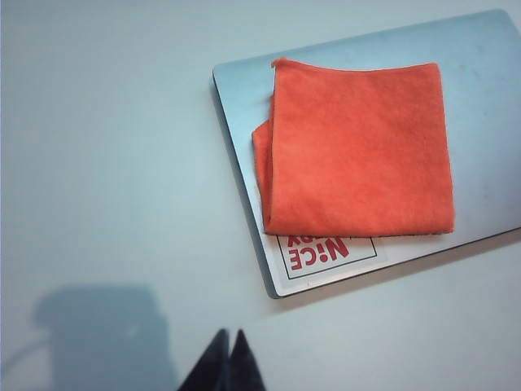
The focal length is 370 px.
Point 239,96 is 22 mm above the table.
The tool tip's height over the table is 217 mm.
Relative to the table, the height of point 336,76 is 40 mm.
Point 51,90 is 0 mm above the table.
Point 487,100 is 18 mm above the table.
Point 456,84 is 19 mm above the table.
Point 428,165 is 39 mm above the table.
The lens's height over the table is 319 mm.
